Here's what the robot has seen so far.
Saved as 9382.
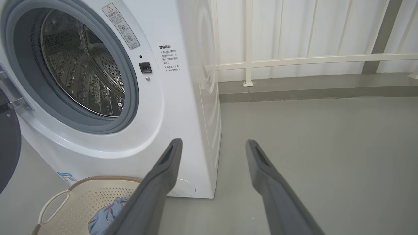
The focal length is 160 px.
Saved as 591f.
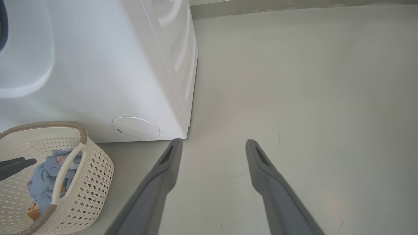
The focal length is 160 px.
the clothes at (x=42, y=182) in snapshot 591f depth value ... 12.3 inches
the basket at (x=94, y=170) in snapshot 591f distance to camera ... 12.6 inches
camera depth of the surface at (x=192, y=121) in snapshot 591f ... 17.9 inches
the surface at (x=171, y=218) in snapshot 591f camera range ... 12.7 inches
